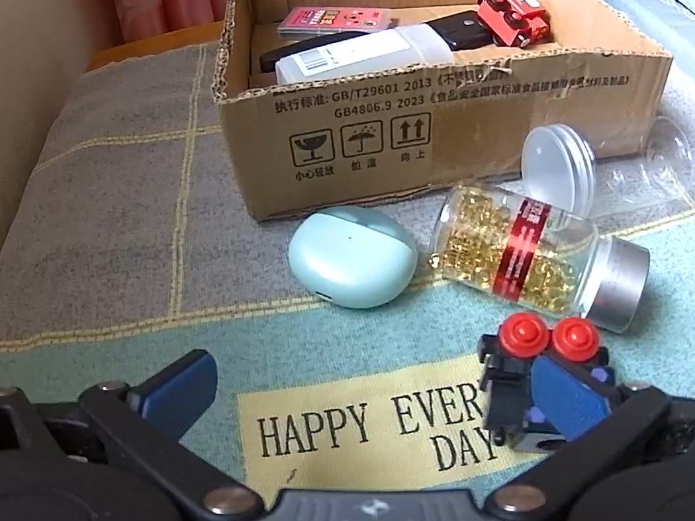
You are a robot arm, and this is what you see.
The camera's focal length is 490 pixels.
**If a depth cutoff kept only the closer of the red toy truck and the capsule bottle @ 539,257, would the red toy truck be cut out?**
Yes

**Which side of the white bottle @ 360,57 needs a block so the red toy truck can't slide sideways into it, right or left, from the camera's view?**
Right

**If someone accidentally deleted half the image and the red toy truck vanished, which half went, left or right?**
Right

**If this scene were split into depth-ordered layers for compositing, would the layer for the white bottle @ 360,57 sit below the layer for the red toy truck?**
No

